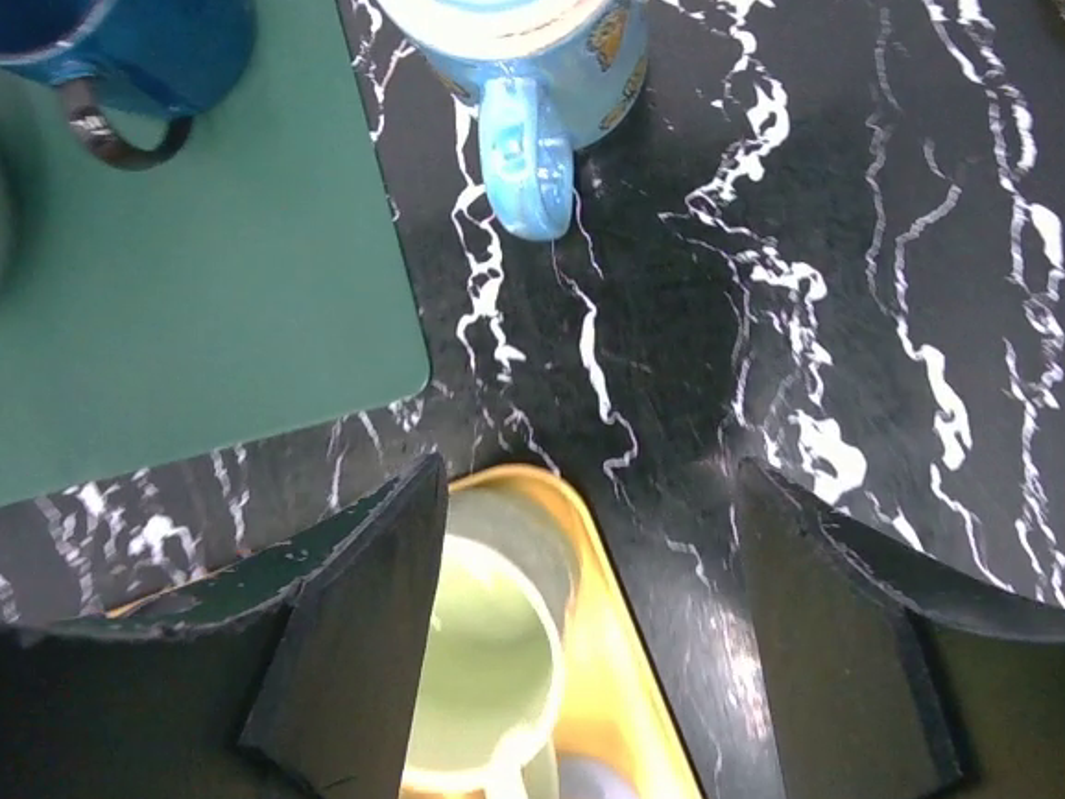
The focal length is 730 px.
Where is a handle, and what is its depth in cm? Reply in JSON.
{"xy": [526, 155], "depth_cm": 22.7}
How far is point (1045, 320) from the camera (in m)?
0.302
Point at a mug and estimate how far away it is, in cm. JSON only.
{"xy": [526, 21], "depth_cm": 20.3}
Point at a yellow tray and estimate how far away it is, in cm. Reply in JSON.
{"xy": [617, 722], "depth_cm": 32.5}
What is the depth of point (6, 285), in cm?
33.8
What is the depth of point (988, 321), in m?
0.304
